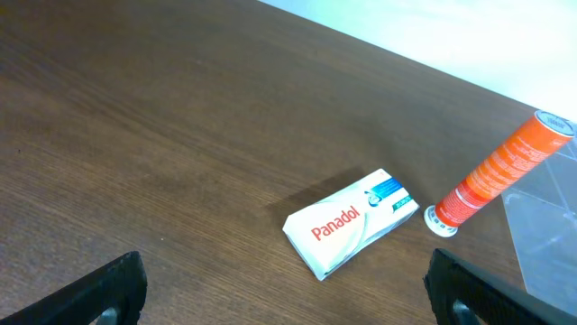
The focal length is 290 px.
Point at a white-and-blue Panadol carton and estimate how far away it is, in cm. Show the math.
Location: (331, 229)
Edges: (333, 194), (368, 243)
Apparent span = √((368 - 333)² + (243 - 194)²) = 60 px
Physical span ≈ 4.9 cm
Distance from the camera = focal length × physical span / apparent span = 290 × 4.9 / 60 = 23.7 cm
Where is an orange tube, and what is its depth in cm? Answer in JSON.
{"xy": [545, 132], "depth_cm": 19.7}
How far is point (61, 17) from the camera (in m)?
0.382
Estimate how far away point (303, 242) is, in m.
0.222
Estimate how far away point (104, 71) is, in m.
0.333
